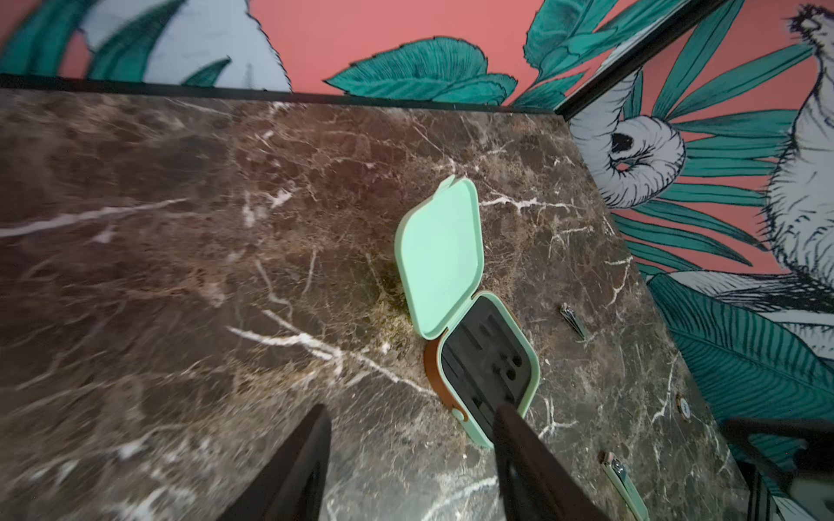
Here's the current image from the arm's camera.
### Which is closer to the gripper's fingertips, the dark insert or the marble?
marble

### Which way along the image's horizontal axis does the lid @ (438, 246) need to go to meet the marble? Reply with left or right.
left

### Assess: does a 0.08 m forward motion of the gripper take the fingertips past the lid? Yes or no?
No

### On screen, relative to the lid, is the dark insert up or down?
down

